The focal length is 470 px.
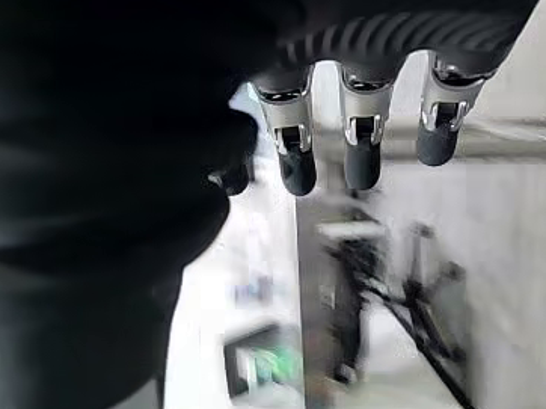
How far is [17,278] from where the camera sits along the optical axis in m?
0.057

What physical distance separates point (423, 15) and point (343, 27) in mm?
13

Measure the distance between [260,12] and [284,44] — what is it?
0.54 inches

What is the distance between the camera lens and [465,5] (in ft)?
0.235

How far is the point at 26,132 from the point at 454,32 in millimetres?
67

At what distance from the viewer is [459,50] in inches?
3.47

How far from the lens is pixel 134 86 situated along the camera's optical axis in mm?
56

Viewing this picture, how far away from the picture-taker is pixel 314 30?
0.234 ft

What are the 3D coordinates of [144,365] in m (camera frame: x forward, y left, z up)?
(0.071, 0.018, -0.023)

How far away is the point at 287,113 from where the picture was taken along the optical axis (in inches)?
5.58

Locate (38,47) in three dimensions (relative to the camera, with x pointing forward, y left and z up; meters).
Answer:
(0.052, 0.024, 0.016)

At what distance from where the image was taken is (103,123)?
0.180 feet

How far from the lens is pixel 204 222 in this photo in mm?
71

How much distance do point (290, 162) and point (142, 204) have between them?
107mm

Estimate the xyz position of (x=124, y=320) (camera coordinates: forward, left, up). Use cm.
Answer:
(6.5, 2.0, -1.5)

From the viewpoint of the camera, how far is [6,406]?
64 mm
